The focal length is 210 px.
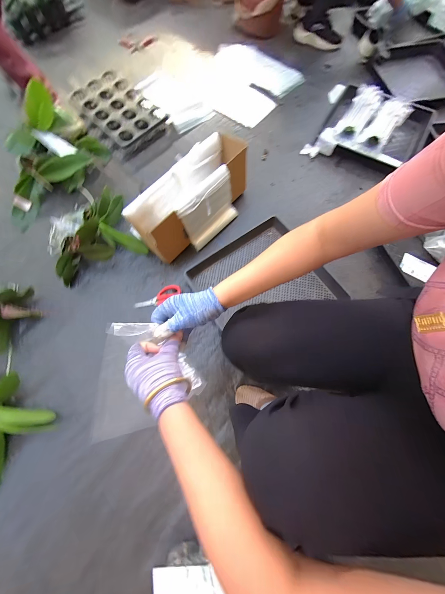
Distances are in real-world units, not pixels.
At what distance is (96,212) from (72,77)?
1.055 m

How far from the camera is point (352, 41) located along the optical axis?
1.008m

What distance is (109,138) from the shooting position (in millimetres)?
923

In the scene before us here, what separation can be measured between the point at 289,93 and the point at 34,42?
5.016ft

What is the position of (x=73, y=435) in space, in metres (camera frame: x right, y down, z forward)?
(-0.437, 0.407, 0.604)

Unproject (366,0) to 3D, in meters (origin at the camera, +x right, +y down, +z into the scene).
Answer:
(0.752, -1.546, 1.074)

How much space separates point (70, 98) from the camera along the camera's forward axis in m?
0.935

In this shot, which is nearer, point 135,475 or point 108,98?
point 135,475

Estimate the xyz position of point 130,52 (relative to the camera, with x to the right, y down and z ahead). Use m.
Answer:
(-0.517, -1.374, 1.159)

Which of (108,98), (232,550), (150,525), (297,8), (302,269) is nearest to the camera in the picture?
(232,550)

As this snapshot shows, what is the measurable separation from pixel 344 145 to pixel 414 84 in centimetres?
68.7

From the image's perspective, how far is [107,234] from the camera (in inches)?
28.95

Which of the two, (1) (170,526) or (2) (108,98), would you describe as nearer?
(1) (170,526)

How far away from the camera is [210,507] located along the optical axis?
0.209 meters

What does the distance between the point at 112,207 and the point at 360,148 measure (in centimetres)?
101.5

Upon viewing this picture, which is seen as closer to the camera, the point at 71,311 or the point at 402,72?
the point at 71,311

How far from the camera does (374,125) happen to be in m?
0.829

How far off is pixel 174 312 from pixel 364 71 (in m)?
1.549

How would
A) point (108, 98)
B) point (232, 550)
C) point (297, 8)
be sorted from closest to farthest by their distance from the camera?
point (232, 550) < point (108, 98) < point (297, 8)

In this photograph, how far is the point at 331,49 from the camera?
1085 mm

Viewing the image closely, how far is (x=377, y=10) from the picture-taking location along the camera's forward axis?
1038mm

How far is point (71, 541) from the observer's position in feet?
1.610

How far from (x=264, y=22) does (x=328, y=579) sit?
1.924 meters
